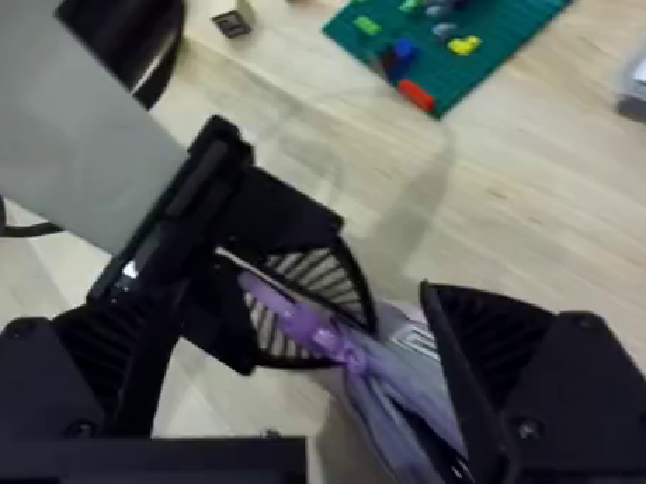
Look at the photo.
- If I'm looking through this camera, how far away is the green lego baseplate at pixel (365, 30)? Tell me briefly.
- Estimated at 421 millimetres.
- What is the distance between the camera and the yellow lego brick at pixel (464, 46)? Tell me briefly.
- About 392 millimetres.
